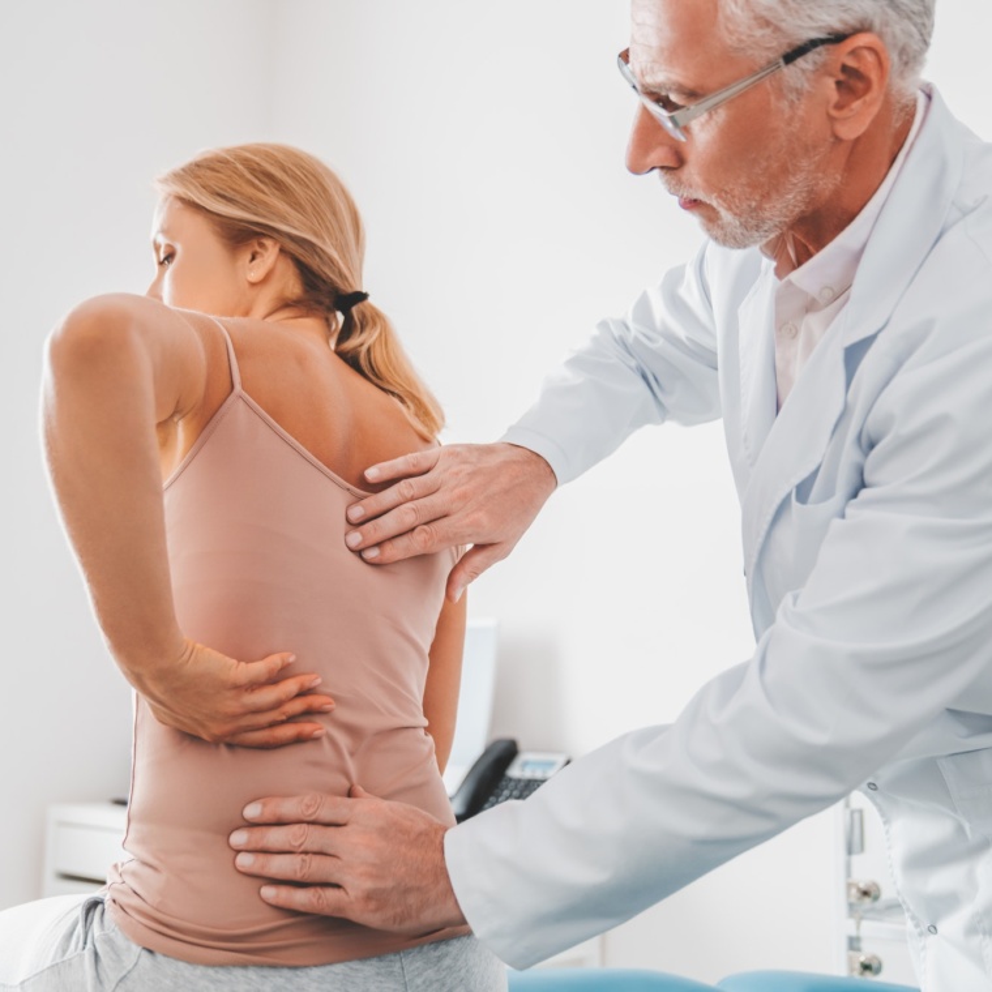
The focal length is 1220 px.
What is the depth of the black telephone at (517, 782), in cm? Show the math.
Opposite edges: (458, 823), (542, 752)
True span parallel to the image plane: about 22.7 cm
Span in pixels = sqrt((542 - 458)^2 + (823 - 752)^2) = 110 px
Distance = focal length * true span / span in pixels = 1220 * 22.7 / 110 = 251.8 cm
